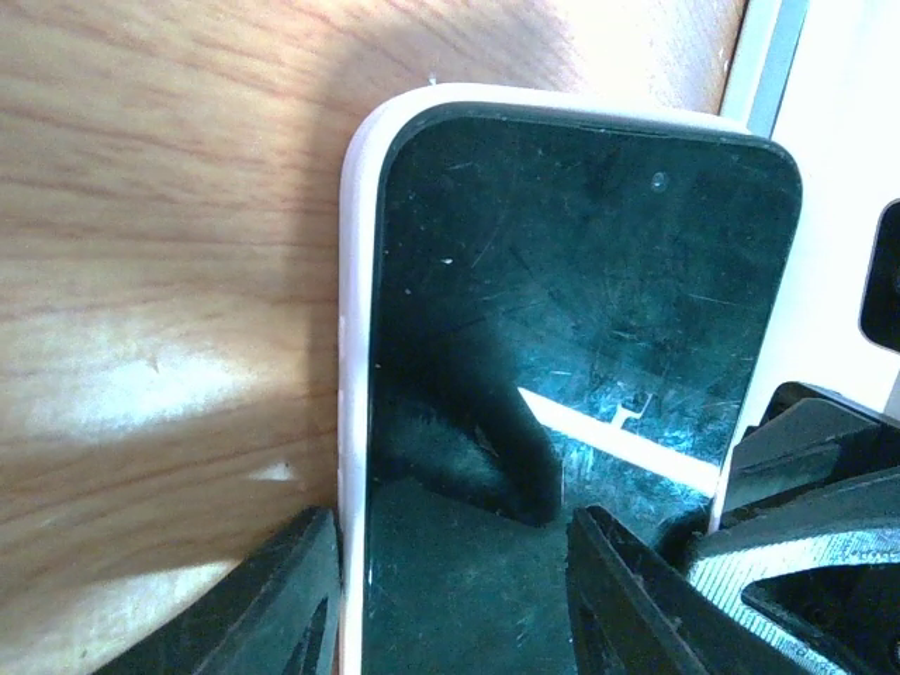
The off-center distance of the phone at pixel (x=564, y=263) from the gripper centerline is 1.8 cm to the right.
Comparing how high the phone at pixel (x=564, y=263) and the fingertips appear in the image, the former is higher.
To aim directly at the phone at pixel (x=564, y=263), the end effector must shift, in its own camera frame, up.
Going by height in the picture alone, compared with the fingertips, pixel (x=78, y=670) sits lower.
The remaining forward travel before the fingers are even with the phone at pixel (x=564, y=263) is 1.8 cm.
